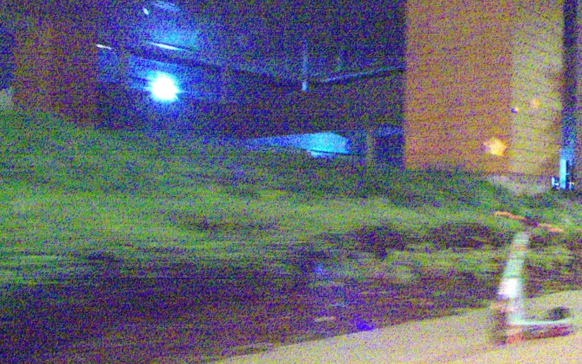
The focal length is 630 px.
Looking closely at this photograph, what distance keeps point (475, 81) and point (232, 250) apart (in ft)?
41.7

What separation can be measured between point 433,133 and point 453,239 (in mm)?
7878

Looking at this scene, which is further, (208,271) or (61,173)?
(61,173)

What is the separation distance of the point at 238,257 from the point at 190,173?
4.06 metres

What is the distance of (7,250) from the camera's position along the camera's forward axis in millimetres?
4433

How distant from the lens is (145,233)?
552 cm

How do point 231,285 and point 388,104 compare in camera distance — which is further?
point 388,104

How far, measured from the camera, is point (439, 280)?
27.9 feet

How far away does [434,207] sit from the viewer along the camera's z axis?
34.1ft

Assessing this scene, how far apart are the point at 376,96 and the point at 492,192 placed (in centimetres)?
2382

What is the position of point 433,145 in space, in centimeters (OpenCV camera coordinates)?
(397, -97, 1798)

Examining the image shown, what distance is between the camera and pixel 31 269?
4.53 m

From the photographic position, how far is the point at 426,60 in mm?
18268

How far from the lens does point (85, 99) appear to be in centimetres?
3846

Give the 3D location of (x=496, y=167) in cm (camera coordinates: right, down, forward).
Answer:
(528, -36, 1664)

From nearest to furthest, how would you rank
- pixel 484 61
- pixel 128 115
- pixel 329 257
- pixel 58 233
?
pixel 58 233, pixel 329 257, pixel 484 61, pixel 128 115

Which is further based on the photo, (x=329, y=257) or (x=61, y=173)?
(x=329, y=257)

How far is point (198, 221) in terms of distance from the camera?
6920mm

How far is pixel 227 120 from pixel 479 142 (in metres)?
32.0

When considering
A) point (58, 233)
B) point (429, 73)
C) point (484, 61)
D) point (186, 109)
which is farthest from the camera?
point (186, 109)

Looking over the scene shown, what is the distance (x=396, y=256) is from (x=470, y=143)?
29.6ft

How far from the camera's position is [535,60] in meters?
17.2

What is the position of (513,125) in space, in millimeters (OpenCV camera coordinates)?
(5818, -1422, 16972)
